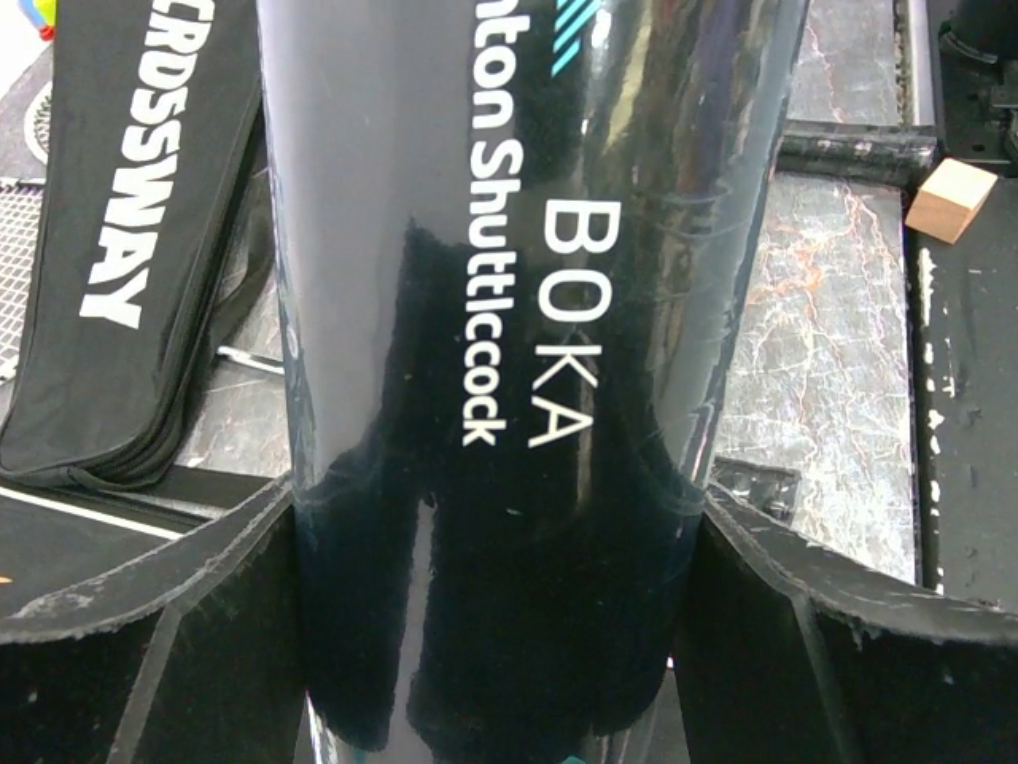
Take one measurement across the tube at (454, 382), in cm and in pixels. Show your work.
Real size ≈ 5.8 cm
Edge pixels: (285, 382), (722, 382)
Size in pixels = 722 - 285 = 437 px
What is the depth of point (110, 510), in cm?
32.7
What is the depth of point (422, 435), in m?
0.081
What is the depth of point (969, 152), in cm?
34.9
